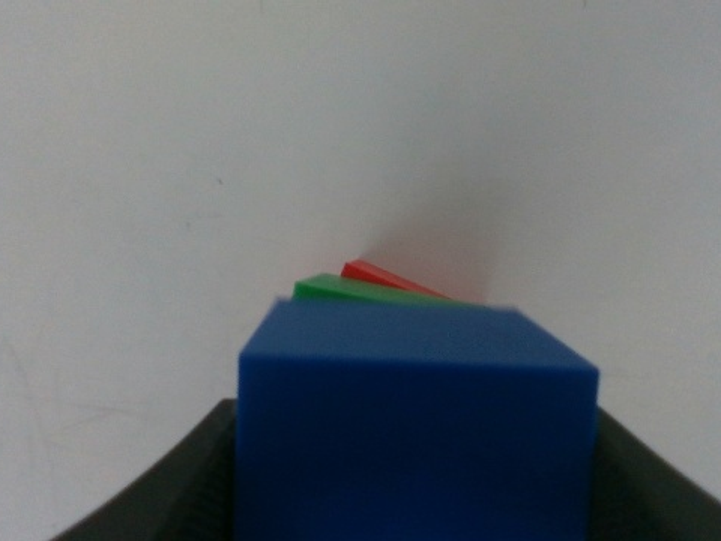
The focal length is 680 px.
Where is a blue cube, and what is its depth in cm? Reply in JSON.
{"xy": [418, 406], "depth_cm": 10.0}
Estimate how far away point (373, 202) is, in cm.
24.4
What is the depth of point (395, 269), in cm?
24.5
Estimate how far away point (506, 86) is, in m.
0.24
